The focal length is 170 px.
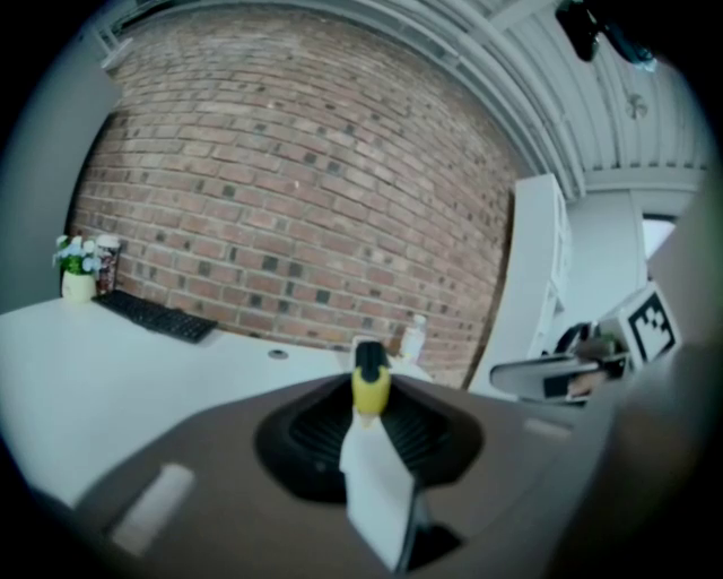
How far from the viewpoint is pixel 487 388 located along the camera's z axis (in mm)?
731

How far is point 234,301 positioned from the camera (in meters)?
0.426

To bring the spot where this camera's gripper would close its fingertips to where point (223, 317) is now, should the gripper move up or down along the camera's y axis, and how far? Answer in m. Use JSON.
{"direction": "down", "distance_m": 0.028}

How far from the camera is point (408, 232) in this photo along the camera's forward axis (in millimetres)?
593

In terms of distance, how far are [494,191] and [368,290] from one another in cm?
95.8

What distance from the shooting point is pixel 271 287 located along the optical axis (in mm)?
461

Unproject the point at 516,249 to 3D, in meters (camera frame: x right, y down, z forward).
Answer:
(0.870, -0.227, 0.753)

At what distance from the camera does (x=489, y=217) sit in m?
0.765

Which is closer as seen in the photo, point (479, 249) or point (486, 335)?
point (479, 249)

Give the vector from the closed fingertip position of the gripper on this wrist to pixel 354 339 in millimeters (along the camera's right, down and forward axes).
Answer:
(-31, 87, 353)

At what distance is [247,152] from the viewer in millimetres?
367

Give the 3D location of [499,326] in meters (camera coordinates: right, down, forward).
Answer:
(0.749, 0.200, 0.771)

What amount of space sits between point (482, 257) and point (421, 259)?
42.9 cm

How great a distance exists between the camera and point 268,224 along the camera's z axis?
1.414 feet

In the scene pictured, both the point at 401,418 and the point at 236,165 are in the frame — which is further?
the point at 236,165

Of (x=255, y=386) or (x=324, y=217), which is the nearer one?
(x=255, y=386)

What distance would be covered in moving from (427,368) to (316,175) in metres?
0.897

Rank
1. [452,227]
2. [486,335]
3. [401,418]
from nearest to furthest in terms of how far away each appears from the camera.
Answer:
1. [401,418]
2. [452,227]
3. [486,335]

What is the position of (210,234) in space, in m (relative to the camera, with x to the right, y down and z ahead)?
(-0.427, -0.155, 0.374)

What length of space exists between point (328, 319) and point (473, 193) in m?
0.897

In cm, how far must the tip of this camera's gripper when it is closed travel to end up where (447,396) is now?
5.8

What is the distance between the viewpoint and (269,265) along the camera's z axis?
45.0 centimetres

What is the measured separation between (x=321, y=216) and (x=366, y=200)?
0.160 meters

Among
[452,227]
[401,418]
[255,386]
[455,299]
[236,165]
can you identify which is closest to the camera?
[401,418]

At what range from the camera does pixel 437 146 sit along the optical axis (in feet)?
1.928

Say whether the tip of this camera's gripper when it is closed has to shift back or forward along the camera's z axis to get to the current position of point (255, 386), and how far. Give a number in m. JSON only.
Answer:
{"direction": "forward", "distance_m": 0.165}

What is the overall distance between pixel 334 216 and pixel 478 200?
750 millimetres
